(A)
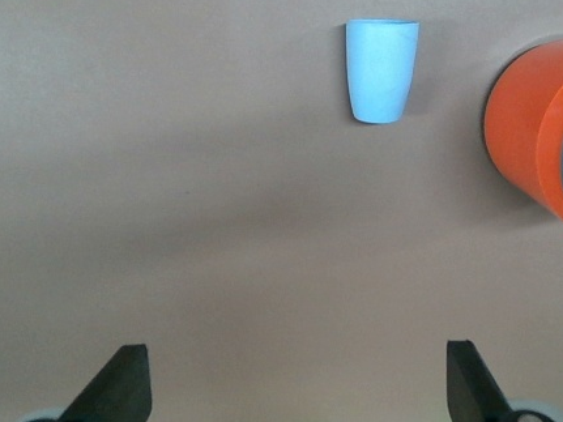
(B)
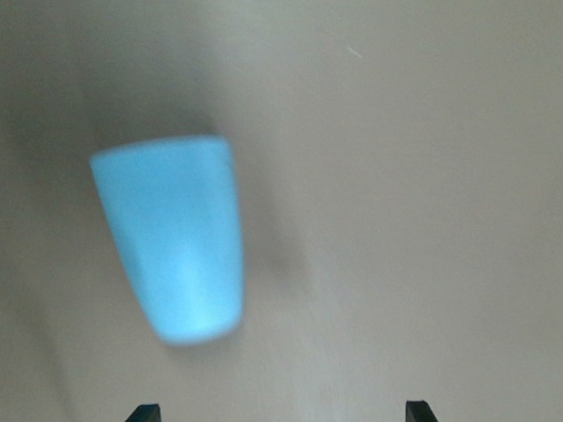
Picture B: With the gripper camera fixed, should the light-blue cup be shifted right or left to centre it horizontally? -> Right.
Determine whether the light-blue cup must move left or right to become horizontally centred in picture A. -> Left.
